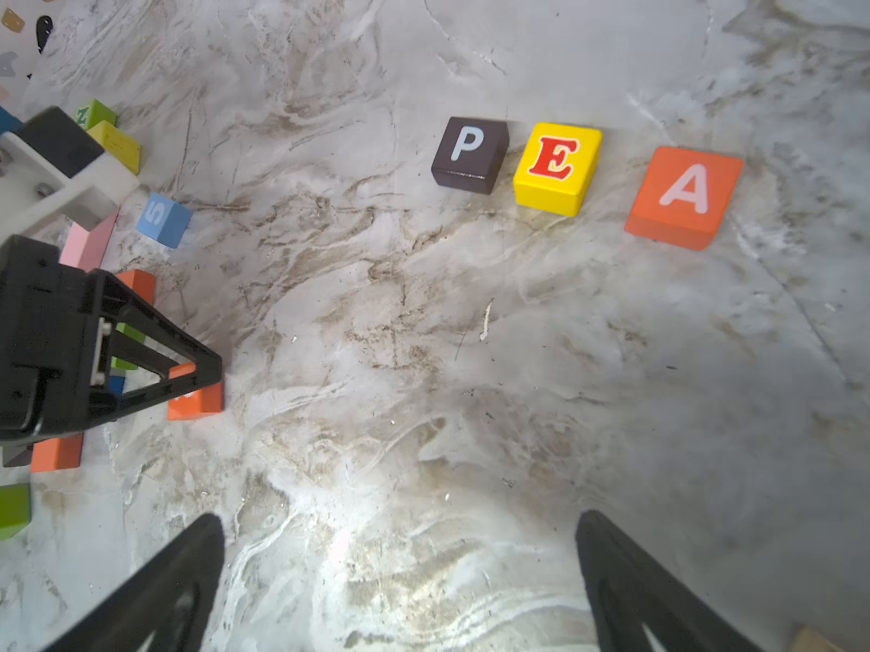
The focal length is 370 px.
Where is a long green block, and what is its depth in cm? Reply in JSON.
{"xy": [4, 508], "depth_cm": 26.0}
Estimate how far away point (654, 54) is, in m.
0.171
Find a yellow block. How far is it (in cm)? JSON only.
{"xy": [563, 150], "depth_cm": 15.8}
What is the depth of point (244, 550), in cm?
19.7
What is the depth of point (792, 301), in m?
0.134
